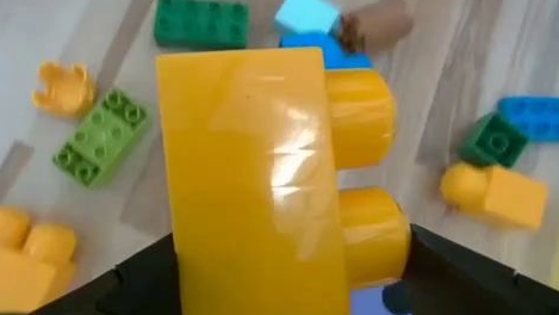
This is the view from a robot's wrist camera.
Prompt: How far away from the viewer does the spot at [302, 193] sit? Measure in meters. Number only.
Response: 0.088

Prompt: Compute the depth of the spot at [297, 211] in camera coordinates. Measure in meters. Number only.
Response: 0.087

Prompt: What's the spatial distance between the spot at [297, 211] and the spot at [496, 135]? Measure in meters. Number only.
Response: 0.234

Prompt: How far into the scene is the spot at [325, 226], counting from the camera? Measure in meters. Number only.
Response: 0.088

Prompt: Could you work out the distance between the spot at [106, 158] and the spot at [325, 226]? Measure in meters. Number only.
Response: 0.195

